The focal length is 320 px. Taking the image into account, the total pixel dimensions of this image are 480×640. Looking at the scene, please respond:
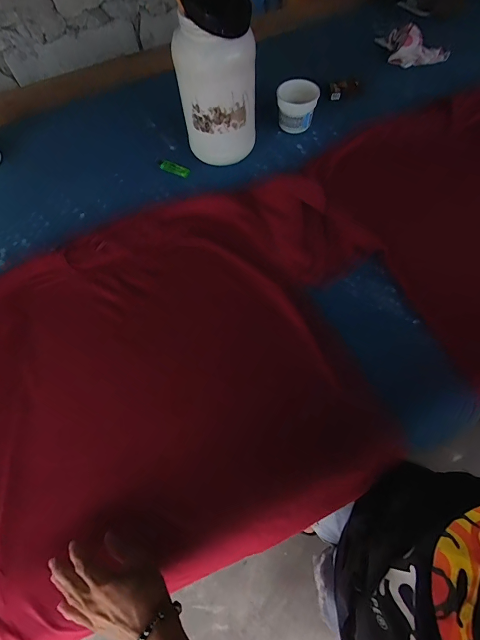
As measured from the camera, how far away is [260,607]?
1.084 m

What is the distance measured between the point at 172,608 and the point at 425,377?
1.575ft

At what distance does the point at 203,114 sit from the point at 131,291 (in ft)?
1.207

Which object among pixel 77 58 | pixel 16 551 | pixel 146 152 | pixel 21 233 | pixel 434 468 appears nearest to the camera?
pixel 16 551

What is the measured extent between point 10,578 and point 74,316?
38.4 centimetres

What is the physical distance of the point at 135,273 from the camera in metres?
0.612

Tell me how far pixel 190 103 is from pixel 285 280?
38.8 cm

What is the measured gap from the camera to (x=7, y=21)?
0.880m

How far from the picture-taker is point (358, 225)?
599mm

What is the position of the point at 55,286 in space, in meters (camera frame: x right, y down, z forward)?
(-0.343, -0.062, 0.599)

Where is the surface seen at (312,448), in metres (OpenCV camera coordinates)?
(0.114, 0.203, 0.507)

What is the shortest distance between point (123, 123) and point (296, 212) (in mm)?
535

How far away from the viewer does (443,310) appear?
0.574 metres

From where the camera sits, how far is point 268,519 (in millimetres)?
445

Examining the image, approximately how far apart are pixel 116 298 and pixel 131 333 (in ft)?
0.241

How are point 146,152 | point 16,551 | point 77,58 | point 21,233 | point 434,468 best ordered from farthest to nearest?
point 77,58, point 146,152, point 21,233, point 434,468, point 16,551

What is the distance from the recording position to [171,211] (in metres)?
0.672

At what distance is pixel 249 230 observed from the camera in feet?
2.056

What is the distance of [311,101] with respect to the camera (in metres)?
0.690

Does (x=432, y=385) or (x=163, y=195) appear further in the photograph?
(x=163, y=195)

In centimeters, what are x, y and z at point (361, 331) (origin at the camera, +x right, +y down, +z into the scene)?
(21.3, 2.0, 56.4)

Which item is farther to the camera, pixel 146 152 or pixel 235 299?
pixel 146 152

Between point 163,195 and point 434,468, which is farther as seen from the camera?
point 163,195
